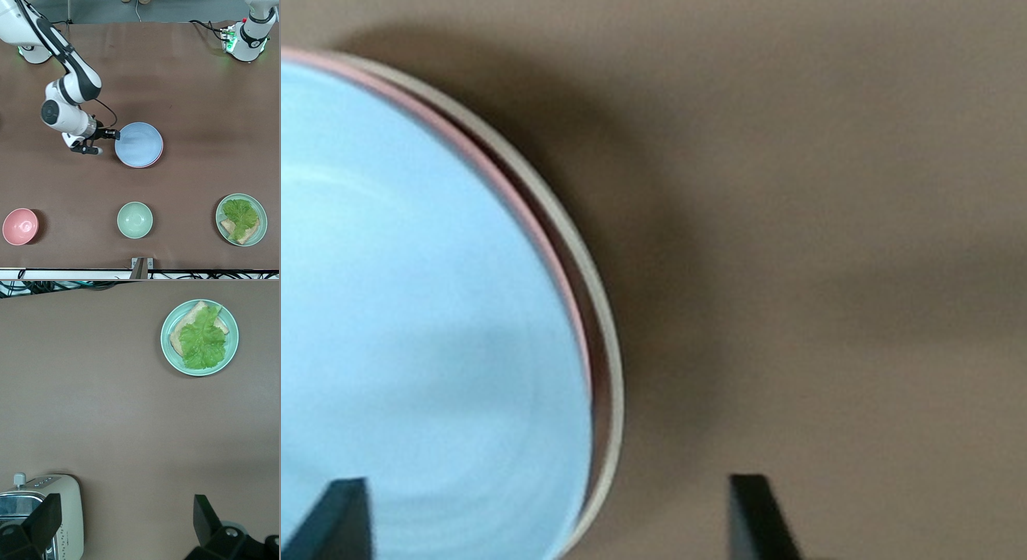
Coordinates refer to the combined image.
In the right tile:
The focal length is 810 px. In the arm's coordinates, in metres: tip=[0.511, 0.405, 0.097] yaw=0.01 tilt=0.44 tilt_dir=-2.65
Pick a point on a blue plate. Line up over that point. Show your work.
Blue plate: at (306, 336)
Going straight down, the gripper lands at: (677, 324)
Gap right in the picture ≈ -0.121 m
Gap up in the picture ≈ -0.015 m
Picture right, in the arm's axes = (cos(yaw), sin(yaw)) = (cos(0.01), sin(0.01)) = (1.000, 0.010)
Picture up, in the arm's axes = (-sin(yaw), cos(yaw)) = (-0.010, 1.000)
Move = gap right · picture right + gap up · picture up = -0.121 · (1.000, 0.010) + (-0.015) · (-0.010, 1.000) = (-0.121, -0.016) m
Target = tip + move = (0.511, 0.405) + (-0.121, -0.016) = (0.390, 0.389) m
Distance to move = √((-0.121)² + (-0.016)²) = 0.122 m
Lined up already (within 0.02 m)? 0.122 ≥ 0.02, so no
